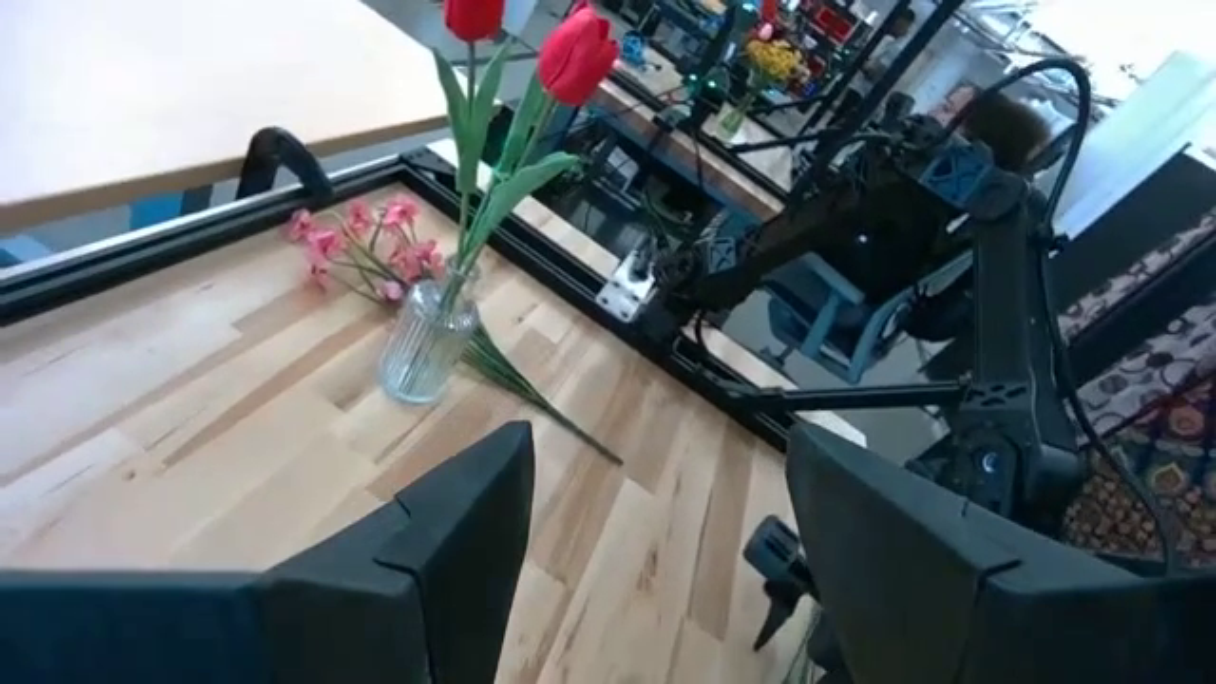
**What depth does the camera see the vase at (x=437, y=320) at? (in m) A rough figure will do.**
around 0.46 m

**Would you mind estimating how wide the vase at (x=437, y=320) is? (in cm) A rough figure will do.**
around 5 cm

